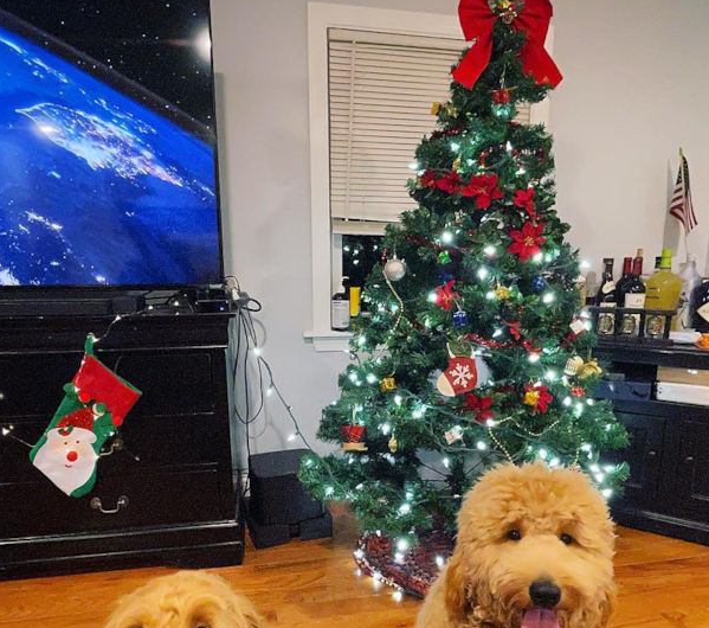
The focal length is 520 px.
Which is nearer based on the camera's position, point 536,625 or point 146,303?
point 536,625

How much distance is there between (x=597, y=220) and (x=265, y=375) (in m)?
1.88

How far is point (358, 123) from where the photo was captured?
2596 mm

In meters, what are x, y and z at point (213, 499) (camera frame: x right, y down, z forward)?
(-0.55, 0.72, 1.90)

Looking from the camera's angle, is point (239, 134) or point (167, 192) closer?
point (167, 192)

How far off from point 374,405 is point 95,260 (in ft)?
3.93

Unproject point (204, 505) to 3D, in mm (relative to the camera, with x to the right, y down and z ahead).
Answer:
(-585, 743, 1890)

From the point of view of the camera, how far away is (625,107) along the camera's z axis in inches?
118

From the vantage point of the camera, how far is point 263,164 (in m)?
2.46

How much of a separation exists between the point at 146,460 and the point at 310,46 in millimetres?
1903

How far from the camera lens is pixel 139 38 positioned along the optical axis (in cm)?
196

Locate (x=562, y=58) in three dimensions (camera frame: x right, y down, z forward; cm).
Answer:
(96, -119, 287)

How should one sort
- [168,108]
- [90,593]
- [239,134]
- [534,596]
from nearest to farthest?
[534,596]
[90,593]
[168,108]
[239,134]

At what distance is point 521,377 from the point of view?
1843mm

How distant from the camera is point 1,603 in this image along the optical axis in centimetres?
160

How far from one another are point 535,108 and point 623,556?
81.4 inches

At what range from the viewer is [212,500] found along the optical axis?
1.90m

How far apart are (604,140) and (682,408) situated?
4.60ft

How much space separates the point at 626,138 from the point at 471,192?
160cm

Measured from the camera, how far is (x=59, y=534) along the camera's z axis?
175 centimetres

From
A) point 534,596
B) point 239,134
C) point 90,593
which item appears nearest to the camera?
point 534,596

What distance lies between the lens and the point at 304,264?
2561mm
